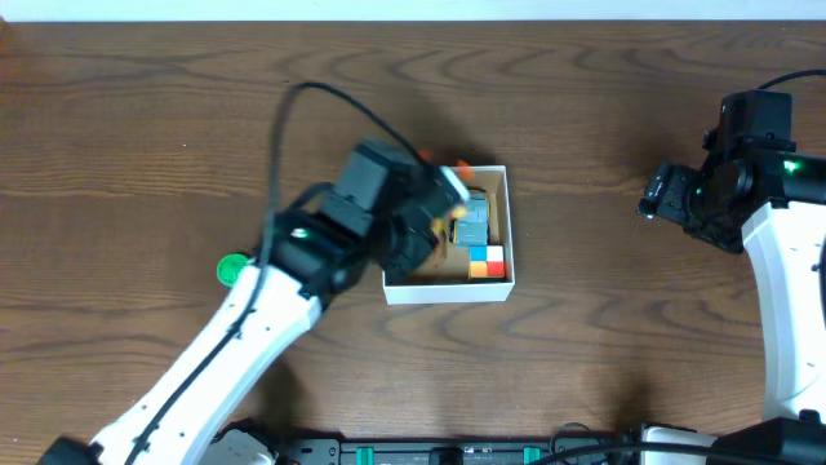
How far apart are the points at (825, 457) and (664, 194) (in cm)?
34.8
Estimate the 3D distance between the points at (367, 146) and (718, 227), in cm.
39.4
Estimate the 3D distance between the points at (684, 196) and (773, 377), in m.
0.274
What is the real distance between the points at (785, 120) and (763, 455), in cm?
31.5
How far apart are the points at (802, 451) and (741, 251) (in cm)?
34.5
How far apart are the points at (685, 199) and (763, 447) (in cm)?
32.3
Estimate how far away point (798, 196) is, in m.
0.481
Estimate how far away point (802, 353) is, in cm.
42.5
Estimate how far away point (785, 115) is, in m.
0.554
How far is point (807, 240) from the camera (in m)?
0.463
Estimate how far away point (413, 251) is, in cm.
63.1
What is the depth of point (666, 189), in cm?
67.8
